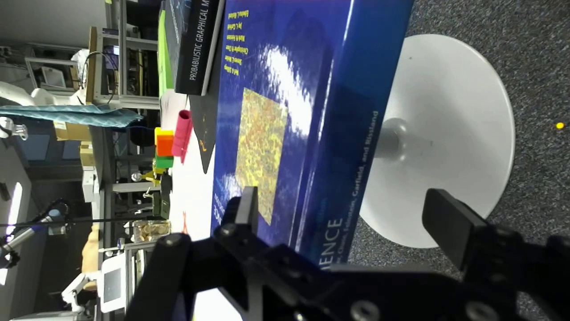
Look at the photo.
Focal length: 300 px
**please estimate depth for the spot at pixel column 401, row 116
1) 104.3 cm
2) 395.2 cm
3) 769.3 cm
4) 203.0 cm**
1

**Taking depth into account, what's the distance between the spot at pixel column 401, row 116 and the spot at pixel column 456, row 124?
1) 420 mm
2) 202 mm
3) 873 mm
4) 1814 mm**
2

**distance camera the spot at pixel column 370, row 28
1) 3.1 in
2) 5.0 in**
2

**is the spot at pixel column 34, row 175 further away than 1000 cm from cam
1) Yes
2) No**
2

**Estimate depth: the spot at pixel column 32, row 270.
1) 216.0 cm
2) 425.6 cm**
2

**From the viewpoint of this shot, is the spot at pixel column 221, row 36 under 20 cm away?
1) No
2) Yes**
1

